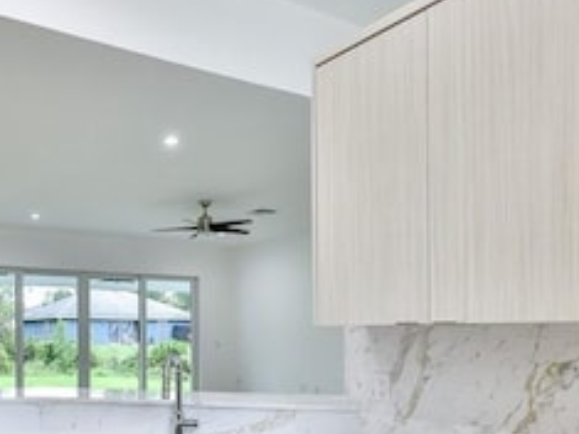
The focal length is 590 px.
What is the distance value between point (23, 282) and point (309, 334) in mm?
4372

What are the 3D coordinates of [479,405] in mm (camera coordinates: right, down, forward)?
(637, 692, 2288)

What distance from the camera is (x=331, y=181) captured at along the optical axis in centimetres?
243

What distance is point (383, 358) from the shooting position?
2594mm

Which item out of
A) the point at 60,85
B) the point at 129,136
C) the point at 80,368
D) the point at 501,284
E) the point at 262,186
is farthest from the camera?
the point at 80,368

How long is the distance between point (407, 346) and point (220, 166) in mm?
3518

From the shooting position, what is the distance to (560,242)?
186cm

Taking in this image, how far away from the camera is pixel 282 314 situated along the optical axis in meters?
9.73

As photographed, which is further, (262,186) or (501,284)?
(262,186)

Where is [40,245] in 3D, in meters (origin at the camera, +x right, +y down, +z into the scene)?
(-3.76, 0.38, 8.38)

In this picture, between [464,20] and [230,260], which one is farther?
[230,260]

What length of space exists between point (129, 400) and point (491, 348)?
1.45 m

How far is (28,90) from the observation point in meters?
3.56

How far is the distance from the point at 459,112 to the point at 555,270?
1.84 ft

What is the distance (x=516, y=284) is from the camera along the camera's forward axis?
1.92m

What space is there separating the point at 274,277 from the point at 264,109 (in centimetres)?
589

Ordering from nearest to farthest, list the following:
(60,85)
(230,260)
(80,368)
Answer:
(60,85) → (80,368) → (230,260)

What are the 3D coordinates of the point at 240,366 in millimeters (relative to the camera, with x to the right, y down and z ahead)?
(-912, 2666, 10404)

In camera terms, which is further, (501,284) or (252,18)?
(252,18)

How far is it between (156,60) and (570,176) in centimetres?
217

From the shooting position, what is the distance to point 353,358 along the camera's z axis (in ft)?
9.00

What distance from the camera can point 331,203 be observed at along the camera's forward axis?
241cm

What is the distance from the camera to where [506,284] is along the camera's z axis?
1.94 metres
